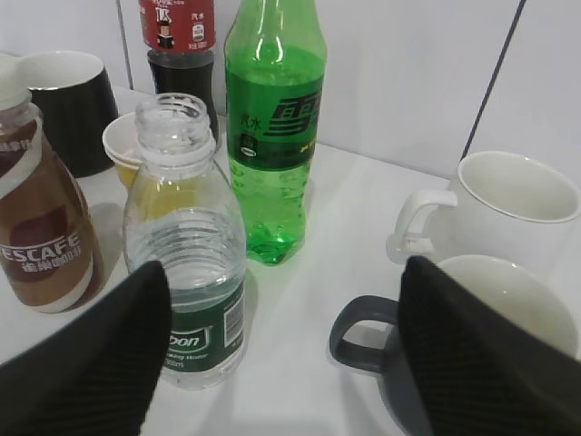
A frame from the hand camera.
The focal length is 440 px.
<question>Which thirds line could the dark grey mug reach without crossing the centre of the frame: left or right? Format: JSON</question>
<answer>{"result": "right"}</answer>
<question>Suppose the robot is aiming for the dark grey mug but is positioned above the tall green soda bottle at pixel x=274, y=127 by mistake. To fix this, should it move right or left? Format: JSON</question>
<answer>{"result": "right"}</answer>
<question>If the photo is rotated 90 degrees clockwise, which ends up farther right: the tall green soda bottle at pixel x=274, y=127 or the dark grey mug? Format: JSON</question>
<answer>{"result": "the tall green soda bottle"}</answer>
